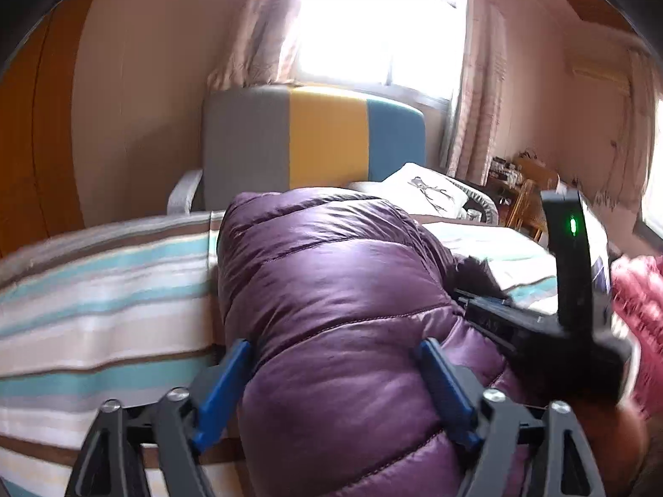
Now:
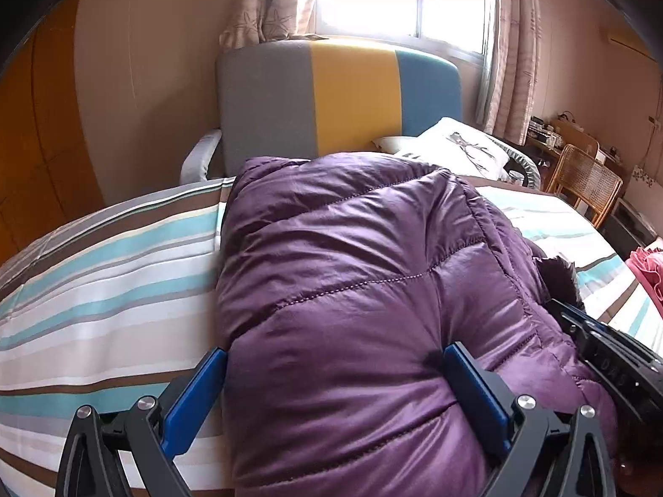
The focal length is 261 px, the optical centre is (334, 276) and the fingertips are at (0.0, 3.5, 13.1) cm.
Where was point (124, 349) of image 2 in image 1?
[127, 338]
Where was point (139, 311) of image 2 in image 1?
[142, 310]
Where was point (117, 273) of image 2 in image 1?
[119, 279]
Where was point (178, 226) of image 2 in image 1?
[174, 247]
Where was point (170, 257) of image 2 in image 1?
[168, 269]
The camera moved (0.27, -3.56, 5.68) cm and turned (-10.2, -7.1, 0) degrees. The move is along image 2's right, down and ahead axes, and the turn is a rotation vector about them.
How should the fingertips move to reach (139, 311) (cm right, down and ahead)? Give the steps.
In image 1: (142, 310)
Lens distortion: significant, but it mostly cancels in the depth
With the camera's turn undone = (142, 310) rotated by (10.2, 7.1, 0) degrees = (189, 262)
Shift in x = 189 - 139 = 50 px
Pixels from centre = 189 - 334 = -145 px
Depth = (focal length * move right - pixels from centre * move ahead) / shift = (261 * 0.27 - (-145) * 5.68) / 50 = (70.47 - (-823.6)) / 50 = 894.07 / 50 = 17.9 cm
Right of the camera ≈ -17.2 cm
Down from the camera ≈ 3.1 cm
From the fingertips = (right, down, depth) - fingertips = (-17.2, 3.1, 17.9) - (0.0, 3.5, 13.1) = (-17.2, -0.4, 4.8) cm
If I closed now, would that point be between the fingertips? no
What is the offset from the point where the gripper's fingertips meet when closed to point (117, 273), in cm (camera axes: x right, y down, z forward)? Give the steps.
In image 1: (119, 279)
Lens distortion: significant, but it mostly cancels in the depth
With the camera's turn undone = (119, 279) rotated by (10.2, 7.1, 0) degrees = (166, 234)
Shift in x = 166 - 117 = 49 px
Pixels from centre = 166 - 334 = -168 px
Depth = (focal length * move right - pixels from centre * move ahead) / shift = (261 * 0.27 - (-168) * 5.68) / 49 = (70.47 - (-954.24)) / 49 = 1024.71 / 49 = 20.9 cm
Right of the camera ≈ -23.6 cm
Down from the camera ≈ -0.4 cm
From the fingertips = (right, down, depth) - fingertips = (-23.6, -0.4, 20.9) - (0.0, 3.5, 13.1) = (-23.6, -3.9, 7.8) cm
If I closed now, would that point be between the fingertips? no
